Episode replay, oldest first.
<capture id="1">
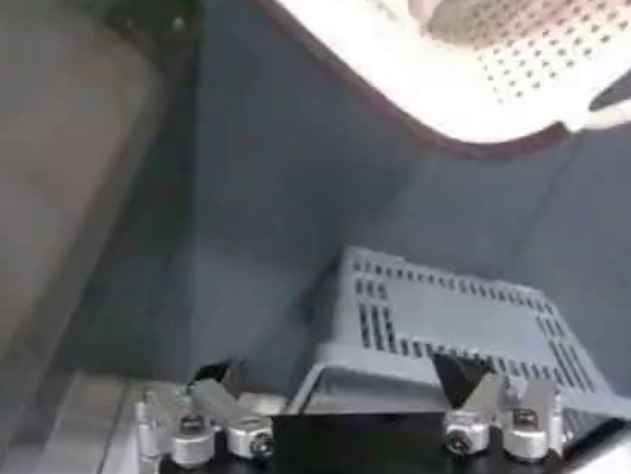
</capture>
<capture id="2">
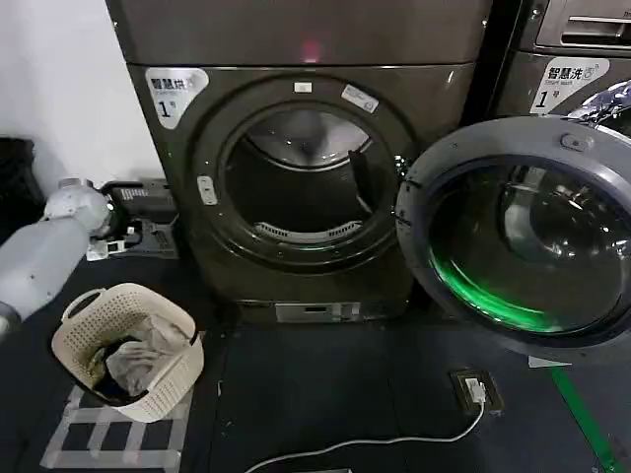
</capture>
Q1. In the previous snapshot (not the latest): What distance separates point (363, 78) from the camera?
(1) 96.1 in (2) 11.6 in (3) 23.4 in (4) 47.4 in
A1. 2

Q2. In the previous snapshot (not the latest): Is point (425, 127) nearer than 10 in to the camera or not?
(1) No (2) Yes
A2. 1

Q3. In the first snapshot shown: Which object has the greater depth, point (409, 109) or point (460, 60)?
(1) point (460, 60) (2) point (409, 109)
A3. 1

